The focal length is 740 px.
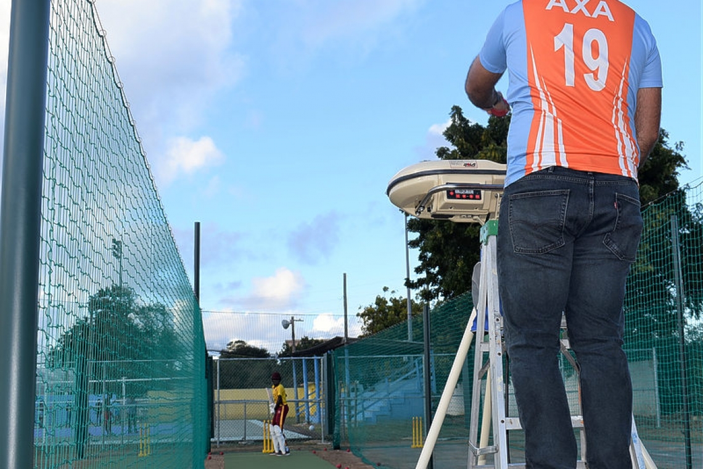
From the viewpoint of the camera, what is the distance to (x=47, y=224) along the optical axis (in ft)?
5.19

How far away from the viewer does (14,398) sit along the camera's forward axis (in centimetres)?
129

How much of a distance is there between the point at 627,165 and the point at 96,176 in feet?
5.32

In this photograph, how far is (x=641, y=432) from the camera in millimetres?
7754

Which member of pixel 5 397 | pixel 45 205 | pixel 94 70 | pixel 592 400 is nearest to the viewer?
pixel 5 397

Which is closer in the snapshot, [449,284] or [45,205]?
[45,205]

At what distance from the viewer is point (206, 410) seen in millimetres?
13883

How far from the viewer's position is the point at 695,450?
6.03 meters

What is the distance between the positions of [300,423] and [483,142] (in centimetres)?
1024

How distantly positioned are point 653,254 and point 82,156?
5.55m

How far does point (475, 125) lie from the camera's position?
986 inches

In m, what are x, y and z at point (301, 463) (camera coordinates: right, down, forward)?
(-0.88, 4.01, 13.07)

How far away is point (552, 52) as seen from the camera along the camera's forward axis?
2170 mm

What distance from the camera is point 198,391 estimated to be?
9.51m

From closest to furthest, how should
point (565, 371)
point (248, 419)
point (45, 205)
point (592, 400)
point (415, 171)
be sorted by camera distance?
point (45, 205), point (592, 400), point (415, 171), point (565, 371), point (248, 419)

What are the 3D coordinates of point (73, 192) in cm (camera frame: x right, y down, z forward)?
(-73, -11, 195)

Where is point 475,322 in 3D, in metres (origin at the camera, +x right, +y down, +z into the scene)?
(0.54, 0.38, 3.26)

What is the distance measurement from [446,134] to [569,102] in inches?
935

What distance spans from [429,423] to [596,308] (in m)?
5.01

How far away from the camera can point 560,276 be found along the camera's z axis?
200 cm

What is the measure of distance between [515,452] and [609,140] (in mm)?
3983

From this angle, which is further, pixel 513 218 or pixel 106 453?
pixel 106 453

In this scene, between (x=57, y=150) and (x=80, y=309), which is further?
(x=80, y=309)
